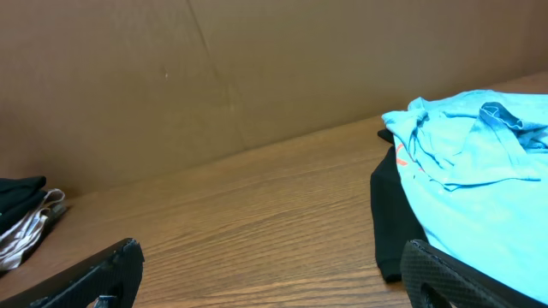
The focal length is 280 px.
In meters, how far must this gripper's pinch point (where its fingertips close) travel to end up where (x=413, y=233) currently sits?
0.26

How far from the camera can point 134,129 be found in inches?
24.76

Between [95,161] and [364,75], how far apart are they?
65.4cm

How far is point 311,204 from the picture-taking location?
0.41 m

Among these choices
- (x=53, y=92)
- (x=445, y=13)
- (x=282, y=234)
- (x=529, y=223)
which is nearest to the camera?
(x=529, y=223)

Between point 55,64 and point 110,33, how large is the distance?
14.1cm

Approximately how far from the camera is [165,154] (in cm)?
66.2

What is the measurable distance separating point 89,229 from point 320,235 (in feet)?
1.56

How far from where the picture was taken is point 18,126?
0.62 meters

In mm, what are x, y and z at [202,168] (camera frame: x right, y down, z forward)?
(-160, 38, 645)

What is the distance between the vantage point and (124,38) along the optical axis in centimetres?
52.9

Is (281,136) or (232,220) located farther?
(281,136)

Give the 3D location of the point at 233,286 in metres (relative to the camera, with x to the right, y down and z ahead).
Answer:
(-0.044, 0.155, 0.321)

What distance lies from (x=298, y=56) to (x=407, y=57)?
21.8cm

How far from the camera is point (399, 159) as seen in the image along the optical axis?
41.2 centimetres

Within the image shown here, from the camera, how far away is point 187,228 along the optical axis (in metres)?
0.45

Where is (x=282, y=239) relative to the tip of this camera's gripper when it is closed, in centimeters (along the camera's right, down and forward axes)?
(1.4, 7.9, 27.0)

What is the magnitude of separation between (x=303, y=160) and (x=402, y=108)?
0.858 feet

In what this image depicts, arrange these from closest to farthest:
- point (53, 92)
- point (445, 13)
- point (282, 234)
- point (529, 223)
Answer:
1. point (529, 223)
2. point (282, 234)
3. point (445, 13)
4. point (53, 92)

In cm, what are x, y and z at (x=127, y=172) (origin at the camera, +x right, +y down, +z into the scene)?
(-36.0, 4.9, 69.0)

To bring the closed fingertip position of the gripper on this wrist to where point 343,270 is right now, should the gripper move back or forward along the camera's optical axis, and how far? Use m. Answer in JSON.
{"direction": "forward", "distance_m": 0.199}

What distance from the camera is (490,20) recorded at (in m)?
0.52

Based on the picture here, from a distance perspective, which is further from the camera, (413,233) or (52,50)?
(52,50)

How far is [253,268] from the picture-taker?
336 millimetres

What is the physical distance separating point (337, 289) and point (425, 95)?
48.6 cm

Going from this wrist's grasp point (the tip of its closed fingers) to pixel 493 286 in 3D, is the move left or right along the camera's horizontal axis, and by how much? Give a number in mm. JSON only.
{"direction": "right", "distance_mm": 50}

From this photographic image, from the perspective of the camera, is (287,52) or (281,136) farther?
(281,136)
